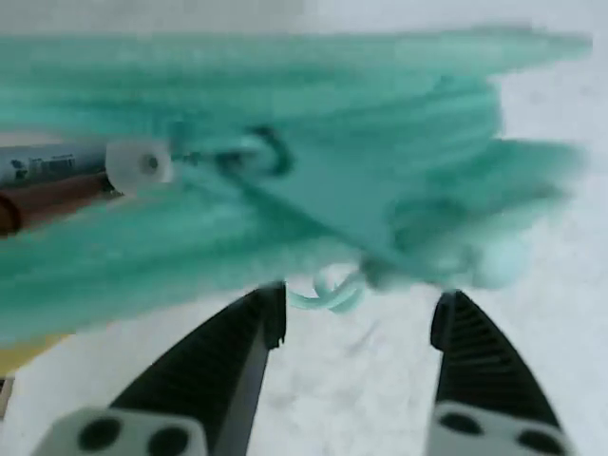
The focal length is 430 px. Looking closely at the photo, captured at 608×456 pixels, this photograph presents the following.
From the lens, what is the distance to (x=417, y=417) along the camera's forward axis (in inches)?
10.00

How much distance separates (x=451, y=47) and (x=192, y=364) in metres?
0.24

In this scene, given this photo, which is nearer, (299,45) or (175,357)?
(175,357)

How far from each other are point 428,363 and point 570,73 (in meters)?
0.20

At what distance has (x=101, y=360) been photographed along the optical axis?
0.24 metres

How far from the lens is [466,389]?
3.55 inches

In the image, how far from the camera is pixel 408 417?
0.25 m

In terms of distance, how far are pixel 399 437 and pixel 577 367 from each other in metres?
0.12

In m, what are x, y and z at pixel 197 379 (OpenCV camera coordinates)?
(-0.025, 0.032, 0.092)

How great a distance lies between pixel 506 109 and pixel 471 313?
181mm

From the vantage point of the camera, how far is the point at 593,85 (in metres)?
0.26

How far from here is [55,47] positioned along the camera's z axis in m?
0.24

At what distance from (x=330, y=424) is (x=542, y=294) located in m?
0.15

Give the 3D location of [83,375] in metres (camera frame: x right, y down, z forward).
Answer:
(-0.127, 0.081, 0.237)

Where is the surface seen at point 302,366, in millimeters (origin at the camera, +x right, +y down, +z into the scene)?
(-7, 80, 248)

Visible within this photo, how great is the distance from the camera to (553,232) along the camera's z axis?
0.855 feet

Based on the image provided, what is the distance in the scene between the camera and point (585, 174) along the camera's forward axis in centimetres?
26.2

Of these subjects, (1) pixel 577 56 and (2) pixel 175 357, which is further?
(1) pixel 577 56

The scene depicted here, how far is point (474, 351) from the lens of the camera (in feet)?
0.34

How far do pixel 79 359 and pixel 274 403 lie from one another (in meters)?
0.11

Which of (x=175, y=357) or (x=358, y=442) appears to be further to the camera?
(x=358, y=442)
